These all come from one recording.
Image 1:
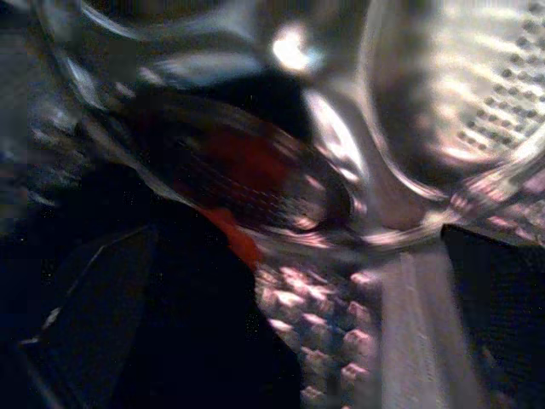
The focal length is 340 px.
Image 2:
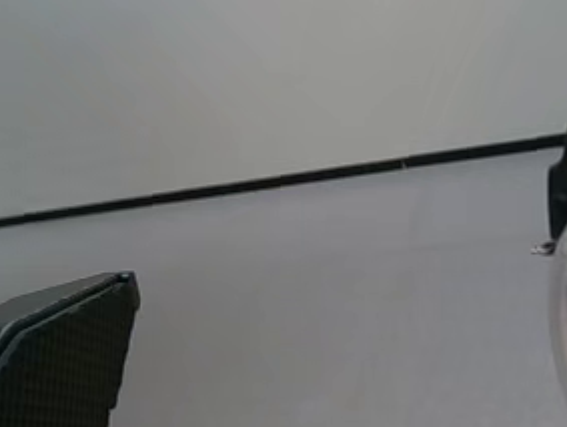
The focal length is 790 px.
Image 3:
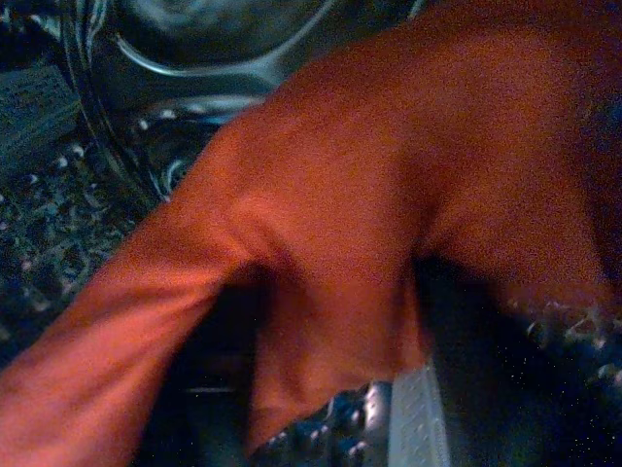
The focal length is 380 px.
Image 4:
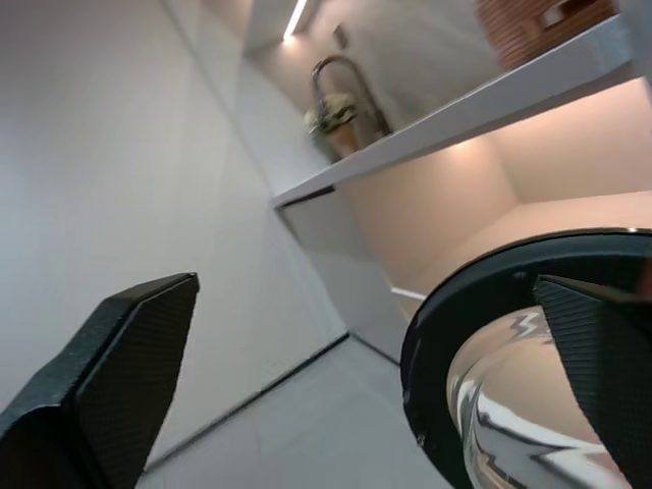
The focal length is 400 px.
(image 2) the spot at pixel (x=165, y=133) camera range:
200.8 cm
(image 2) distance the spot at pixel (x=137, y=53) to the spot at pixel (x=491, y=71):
82.9 cm
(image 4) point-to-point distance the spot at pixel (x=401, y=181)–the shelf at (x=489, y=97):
56.3 cm
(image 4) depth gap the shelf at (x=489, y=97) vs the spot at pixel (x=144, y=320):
34.6 cm
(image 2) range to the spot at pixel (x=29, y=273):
189.1 cm
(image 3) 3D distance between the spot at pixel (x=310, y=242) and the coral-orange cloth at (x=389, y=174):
2.5 cm
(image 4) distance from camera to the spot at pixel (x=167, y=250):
159.3 cm
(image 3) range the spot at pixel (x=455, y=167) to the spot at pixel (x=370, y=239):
2.8 cm
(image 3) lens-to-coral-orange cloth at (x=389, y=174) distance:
9.0 cm
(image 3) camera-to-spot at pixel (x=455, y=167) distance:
9.3 cm
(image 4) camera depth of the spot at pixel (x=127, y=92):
150.9 cm
